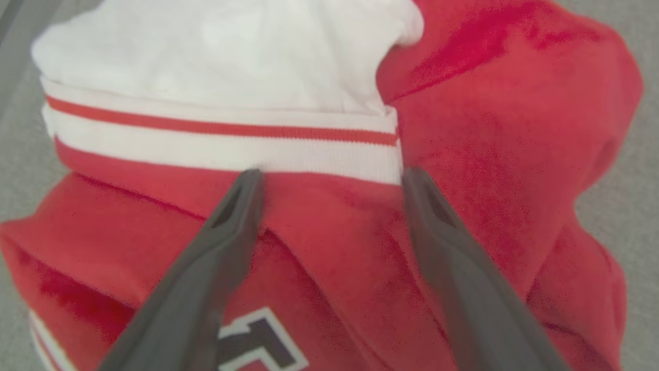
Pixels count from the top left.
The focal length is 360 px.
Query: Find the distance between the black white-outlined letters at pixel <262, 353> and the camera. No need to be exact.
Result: ~9 cm.
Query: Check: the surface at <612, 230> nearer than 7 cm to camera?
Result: No.
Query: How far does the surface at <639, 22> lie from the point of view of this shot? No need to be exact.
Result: ~15 cm.
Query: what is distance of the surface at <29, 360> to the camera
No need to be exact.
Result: ~15 cm.
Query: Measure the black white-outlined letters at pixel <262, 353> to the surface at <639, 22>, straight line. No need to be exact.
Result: ~21 cm.
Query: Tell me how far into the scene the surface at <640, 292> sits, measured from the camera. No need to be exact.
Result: ~15 cm.
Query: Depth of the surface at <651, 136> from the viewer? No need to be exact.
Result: ~15 cm.
